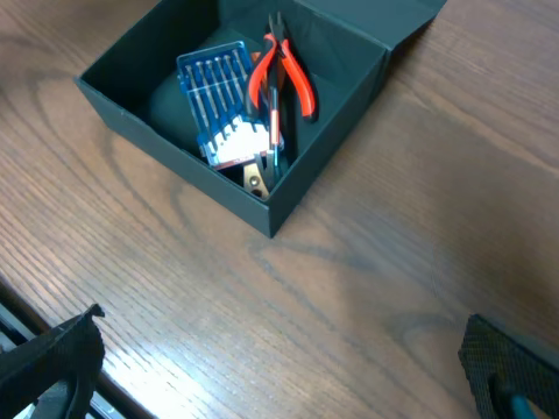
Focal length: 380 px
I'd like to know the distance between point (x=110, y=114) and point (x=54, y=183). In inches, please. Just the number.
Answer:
3.7
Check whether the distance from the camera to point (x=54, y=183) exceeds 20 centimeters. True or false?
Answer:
true
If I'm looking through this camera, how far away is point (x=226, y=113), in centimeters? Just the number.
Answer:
35.7
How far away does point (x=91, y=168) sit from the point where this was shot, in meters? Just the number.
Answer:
0.367
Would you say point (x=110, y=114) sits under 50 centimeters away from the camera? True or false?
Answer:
true
